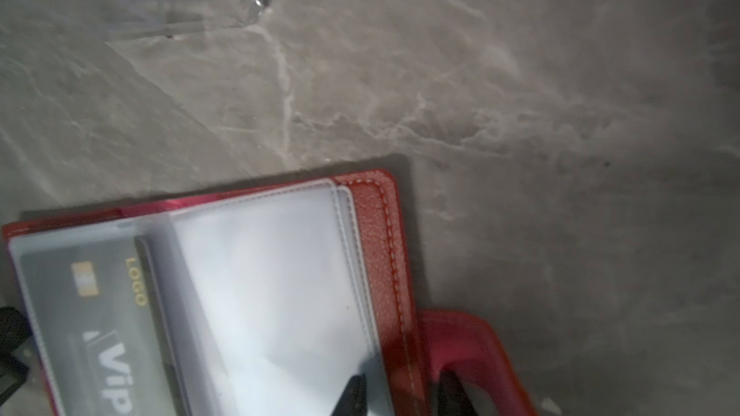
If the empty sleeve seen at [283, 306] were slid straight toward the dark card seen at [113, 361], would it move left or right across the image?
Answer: Left.
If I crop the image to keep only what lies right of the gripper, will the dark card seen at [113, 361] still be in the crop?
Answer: No.
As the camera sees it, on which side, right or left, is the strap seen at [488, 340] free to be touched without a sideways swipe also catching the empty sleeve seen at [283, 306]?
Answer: Right.
